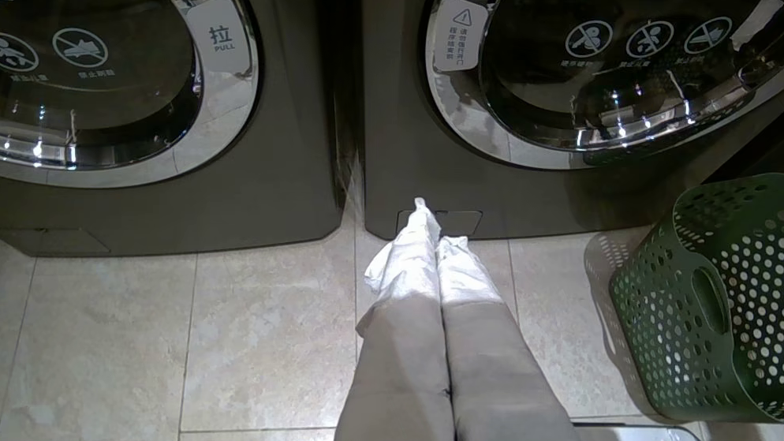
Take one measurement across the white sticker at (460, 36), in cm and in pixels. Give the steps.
Real size ≈ 5.4 cm
Opposite edges: (435, 31), (480, 40)
Apparent size = sqrt((480 - 435)^2 + (40 - 31)^2) = 46 px
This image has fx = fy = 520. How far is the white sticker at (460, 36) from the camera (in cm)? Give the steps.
Distance from the camera = focal length * real size / apparent size = 520 * 5.4 / 46 = 61.0 cm
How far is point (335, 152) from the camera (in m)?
0.921
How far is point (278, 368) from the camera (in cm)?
103.6
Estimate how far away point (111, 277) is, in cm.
109.5
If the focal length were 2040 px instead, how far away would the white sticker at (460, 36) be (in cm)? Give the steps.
Distance from the camera = focal length * real size / apparent size = 2040 * 5.4 / 46 = 239.5 cm
